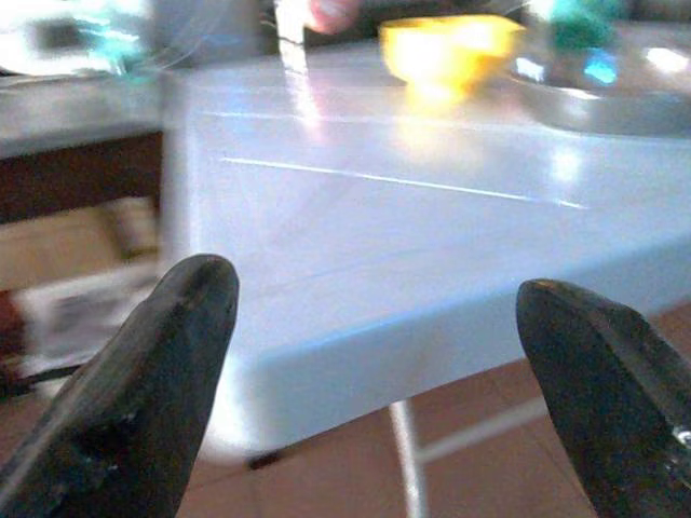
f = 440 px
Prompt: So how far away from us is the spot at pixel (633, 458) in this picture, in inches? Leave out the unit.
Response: 2.5

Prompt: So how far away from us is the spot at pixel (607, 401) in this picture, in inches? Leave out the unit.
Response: 2.7

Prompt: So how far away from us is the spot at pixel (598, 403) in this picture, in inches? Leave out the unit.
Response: 2.8

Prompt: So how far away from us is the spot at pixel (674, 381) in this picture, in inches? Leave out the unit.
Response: 2.4

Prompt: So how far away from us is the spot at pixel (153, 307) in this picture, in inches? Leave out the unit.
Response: 2.9

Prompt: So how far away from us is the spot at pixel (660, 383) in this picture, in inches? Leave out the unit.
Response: 2.4

